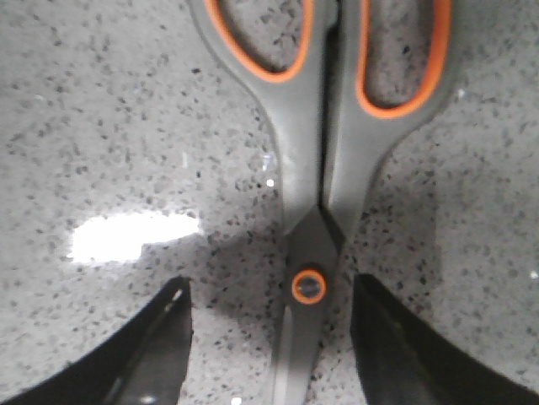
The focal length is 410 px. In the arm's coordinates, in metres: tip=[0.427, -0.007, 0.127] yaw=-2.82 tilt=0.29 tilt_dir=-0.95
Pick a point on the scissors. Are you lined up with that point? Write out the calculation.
Scissors: pixel (333, 135)
Going straight down, the gripper lands at: (277, 295)
Gap right in the picture ≈ 0.018 m
Gap up in the picture ≈ 0.048 m
Picture right, in the arm's axes = (cos(yaw), sin(yaw)) = (cos(-2.82), sin(-2.82)) = (-0.949, -0.316)
Picture up, in the arm's axes = (-sin(yaw), cos(yaw)) = (0.316, -0.949)
Move = gap right × picture right + gap up × picture up = 0.018 × (-0.949, -0.316) + 0.048 × (0.316, -0.949) = (-0.002, -0.051) m
Target = tip + move = (0.427, -0.007) + (-0.002, -0.051) = (0.425, -0.058) m
Length of the move = √((-0.002)² + (-0.051)²) = 0.051 m
Lined up (within 0.02 m)? 0.051 ≥ 0.02, so no
